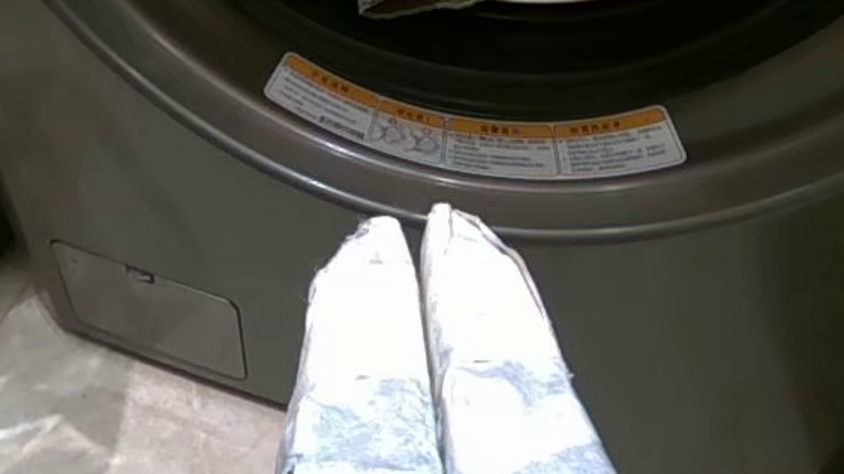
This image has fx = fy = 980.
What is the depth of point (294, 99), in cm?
57.6
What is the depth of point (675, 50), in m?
0.475
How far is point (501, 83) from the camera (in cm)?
53.1
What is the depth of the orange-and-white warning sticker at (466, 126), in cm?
55.4
